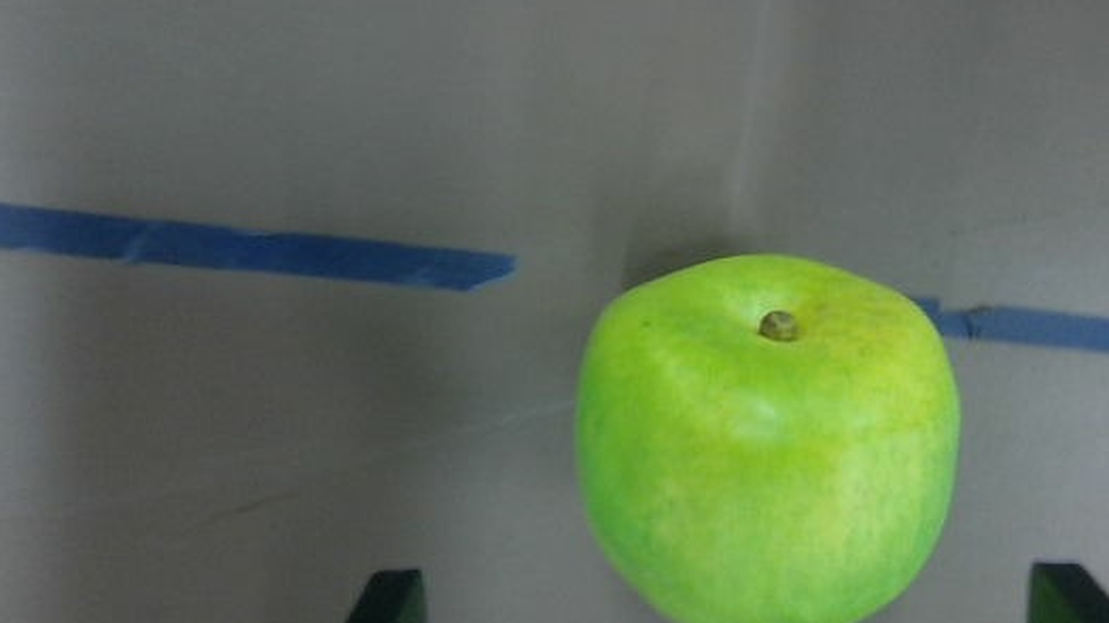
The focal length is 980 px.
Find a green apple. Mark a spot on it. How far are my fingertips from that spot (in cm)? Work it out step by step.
Where the fingertips would meet: pixel (720, 587), depth ~ 16.0 cm
Green apple: pixel (768, 399), depth ~ 17.7 cm
Forward = object depth - fingertip depth = 17.7 - 16.0 = 1.7 cm
Right of the fingertips ~ 1.0 cm
Down from the fingertips ~ -2.8 cm
Straight-line distance = sqrt(forward**2 + right**2 + down**2) = sqrt(1.7**2 + 1.0**2 + (-2.8)**2) = 3.4 cm
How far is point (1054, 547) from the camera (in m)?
0.276
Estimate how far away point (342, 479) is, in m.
0.236
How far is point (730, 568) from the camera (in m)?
0.180
